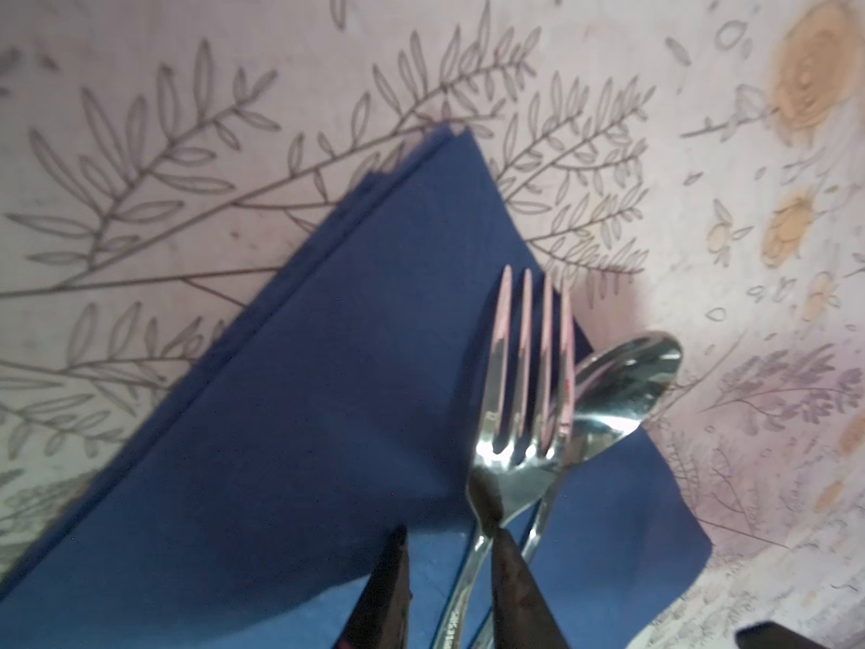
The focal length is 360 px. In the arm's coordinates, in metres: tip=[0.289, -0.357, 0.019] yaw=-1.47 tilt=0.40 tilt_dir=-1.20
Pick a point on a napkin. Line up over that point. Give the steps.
Napkin: at (307, 442)
Where the gripper would land: (442, 535)
Gap right in the image: about -0.030 m
Gap up in the image: about 0.035 m
Image right, in the arm's axes = (cos(yaw), sin(yaw)) = (cos(-1.47), sin(-1.47)) = (0.101, -0.995)
Image up, in the arm's axes = (-sin(yaw), cos(yaw)) = (0.995, 0.101)
Move = gap right * image right + gap up * image up = -0.030 * (0.101, -0.995) + 0.035 * (0.995, 0.101) = (0.032, 0.033) m
Target = tip + move = (0.289, -0.357) + (0.032, 0.033) = (0.321, -0.324) m
Length of the move = sqrt(0.032^2 + 0.033^2) = 0.046 m
Lined up before the move (within 0.02 m)? 0.046 >= 0.02, so no
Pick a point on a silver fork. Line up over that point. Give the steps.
Silver fork: at (516, 465)
Where the gripper would land: (442, 535)
Gap right in the image: about 0.015 m
Gap up in the image: about 0.026 m
Image right, in the arm's axes = (cos(yaw), sin(yaw)) = (cos(-1.47), sin(-1.47)) = (0.101, -0.995)
Image up, in the arm's axes = (-sin(yaw), cos(yaw)) = (0.995, 0.101)
Move = gap right * image right + gap up * image up = 0.015 * (0.101, -0.995) + 0.026 * (0.995, 0.101) = (0.027, -0.012) m
Target = tip + move = (0.289, -0.357) + (0.027, -0.012) = (0.316, -0.369) m
Length of the move = sqrt(0.027^2 + (-0.012)^2) = 0.030 m
Lined up before the move (within 0.02 m)? 0.030 >= 0.02, so no
